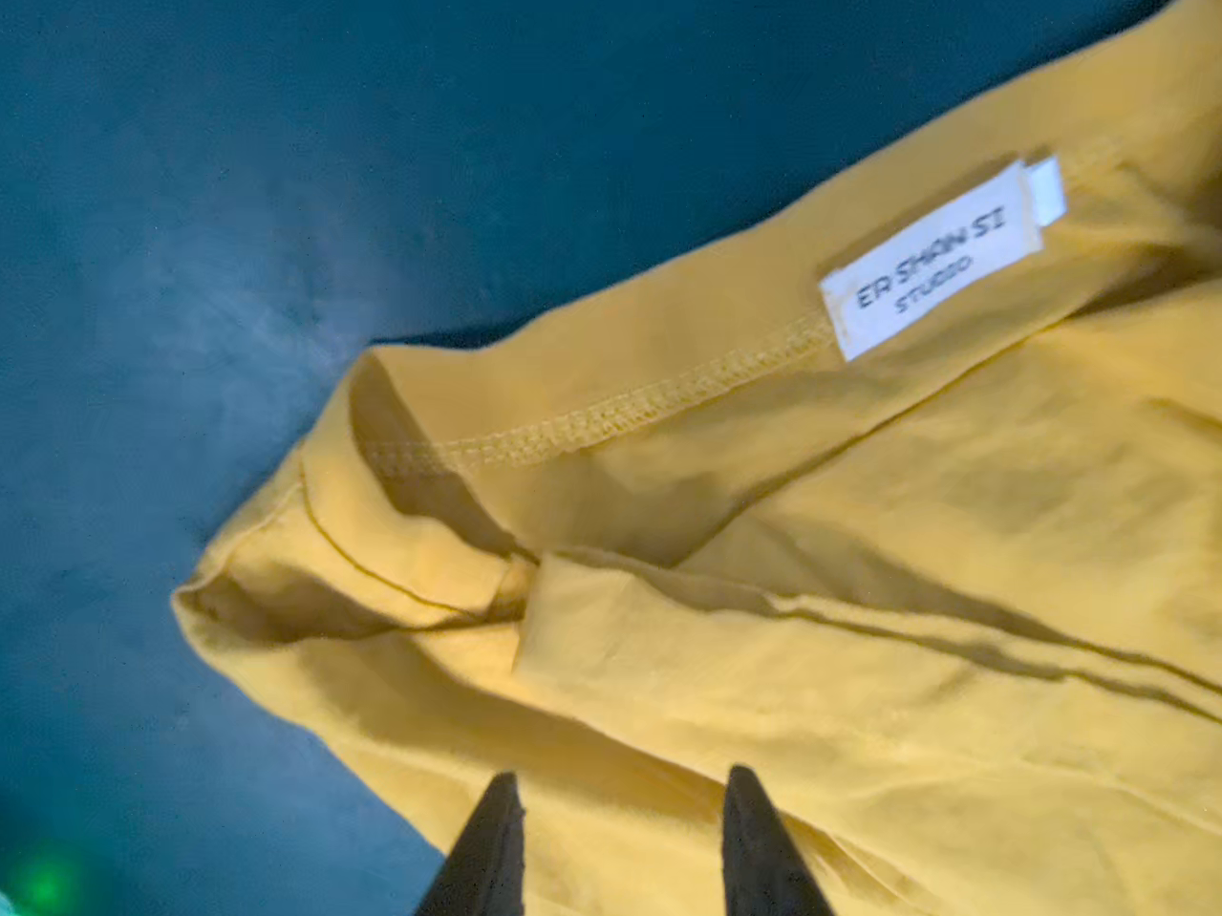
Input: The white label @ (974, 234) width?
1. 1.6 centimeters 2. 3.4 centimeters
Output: 1.
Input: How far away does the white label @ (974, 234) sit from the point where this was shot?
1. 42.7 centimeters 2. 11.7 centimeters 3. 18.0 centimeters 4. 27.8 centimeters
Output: 2.
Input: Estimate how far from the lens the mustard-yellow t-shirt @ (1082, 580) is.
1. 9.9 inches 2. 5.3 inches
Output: 2.
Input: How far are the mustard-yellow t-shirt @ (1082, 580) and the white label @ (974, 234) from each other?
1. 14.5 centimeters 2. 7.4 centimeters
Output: 2.
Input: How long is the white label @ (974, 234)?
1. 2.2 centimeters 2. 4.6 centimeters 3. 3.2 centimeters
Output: 2.
